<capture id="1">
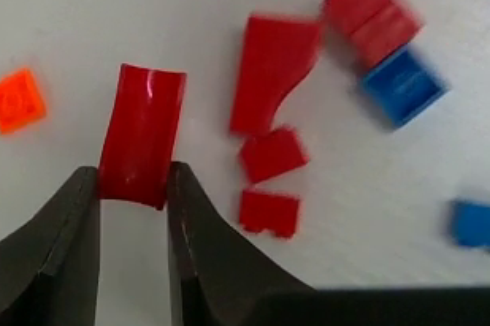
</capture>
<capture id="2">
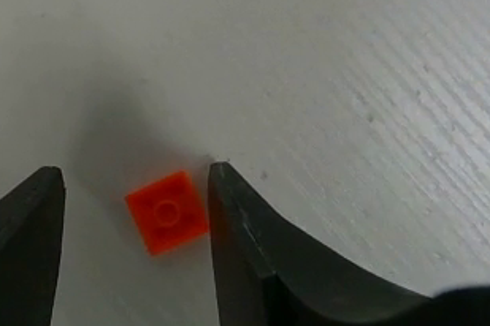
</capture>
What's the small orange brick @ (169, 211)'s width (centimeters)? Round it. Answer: 2 cm.
